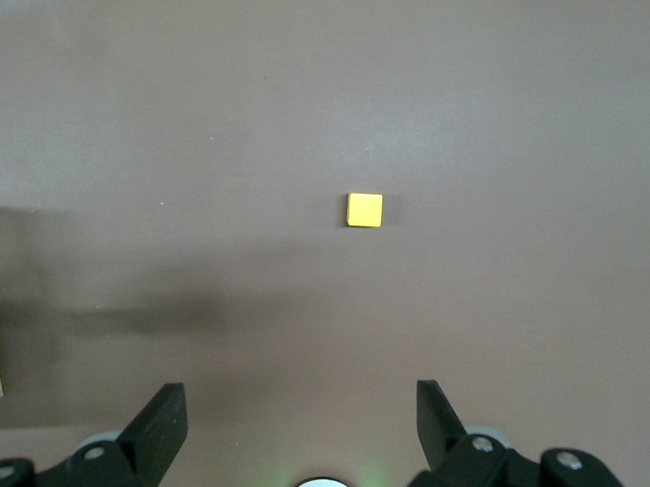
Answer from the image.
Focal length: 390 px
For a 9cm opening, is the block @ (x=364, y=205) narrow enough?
Yep

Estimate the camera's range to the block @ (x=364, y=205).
About 61.6cm

